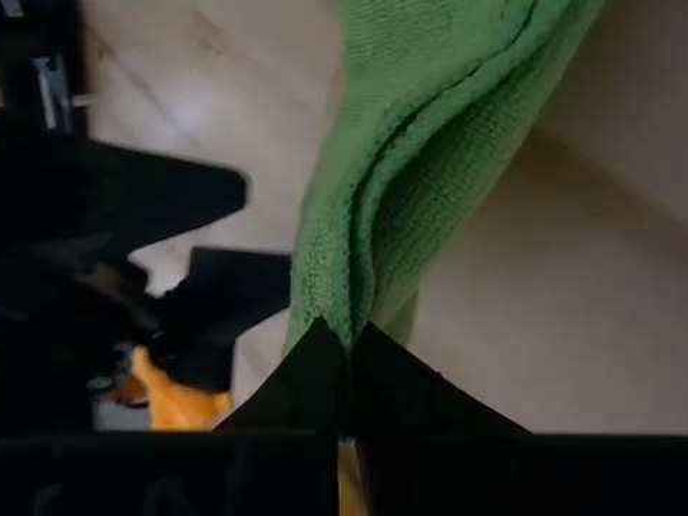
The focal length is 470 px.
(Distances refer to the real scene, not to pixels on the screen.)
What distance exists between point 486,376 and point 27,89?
525 millimetres

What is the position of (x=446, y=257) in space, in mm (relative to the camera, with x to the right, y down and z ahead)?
(41, 0, 192)

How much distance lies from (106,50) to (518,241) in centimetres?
39.9

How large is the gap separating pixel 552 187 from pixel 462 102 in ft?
0.202

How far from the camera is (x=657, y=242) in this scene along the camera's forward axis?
135 millimetres

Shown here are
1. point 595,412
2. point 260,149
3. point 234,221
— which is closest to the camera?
point 595,412

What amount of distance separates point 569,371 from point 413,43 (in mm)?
122

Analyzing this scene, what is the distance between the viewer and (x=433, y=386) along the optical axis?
72 mm

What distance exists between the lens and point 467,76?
10.8 cm

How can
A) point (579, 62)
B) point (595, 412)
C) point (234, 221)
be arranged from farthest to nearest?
1. point (234, 221)
2. point (595, 412)
3. point (579, 62)

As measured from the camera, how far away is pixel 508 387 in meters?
0.189

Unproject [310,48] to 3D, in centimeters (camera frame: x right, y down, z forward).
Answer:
(-1.6, -9.6, 21.1)

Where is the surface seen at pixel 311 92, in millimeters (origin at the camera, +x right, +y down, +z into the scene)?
(-16, -78, 220)

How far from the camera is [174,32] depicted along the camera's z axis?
0.978ft

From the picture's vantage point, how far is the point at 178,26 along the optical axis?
293mm

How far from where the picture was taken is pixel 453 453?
0.050 meters

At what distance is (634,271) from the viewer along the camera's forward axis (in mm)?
142

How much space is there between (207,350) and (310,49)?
0.465ft

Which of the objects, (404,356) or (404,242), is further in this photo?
(404,242)

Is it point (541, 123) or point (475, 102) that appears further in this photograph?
point (541, 123)

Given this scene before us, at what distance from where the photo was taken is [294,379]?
72mm

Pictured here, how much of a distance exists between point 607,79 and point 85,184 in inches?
5.88

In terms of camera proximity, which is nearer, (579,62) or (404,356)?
(404,356)
